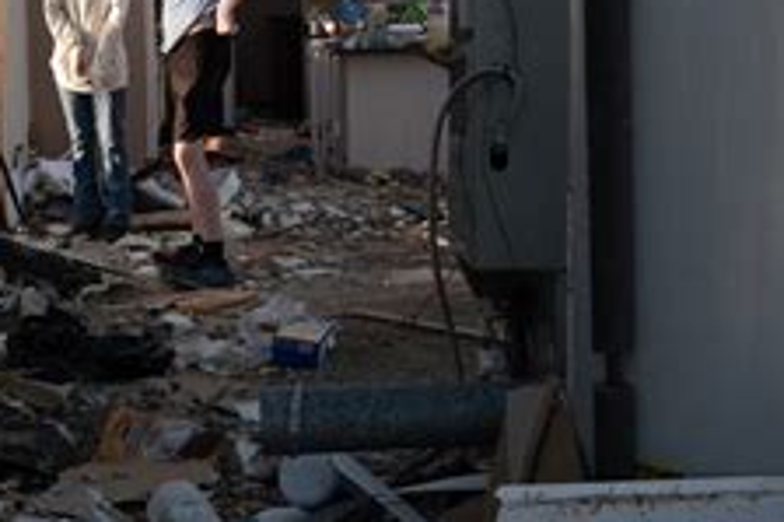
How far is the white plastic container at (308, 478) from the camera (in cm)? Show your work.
Opposite edges: (276, 481), (340, 481)
Real size: about 15.2 cm
Size in the image = 340 - 276 = 64 px
Focal length: about 1430 px
Distance = focal length * real size / size in the image = 1430 * 15.2 / 64 = 339.6 cm
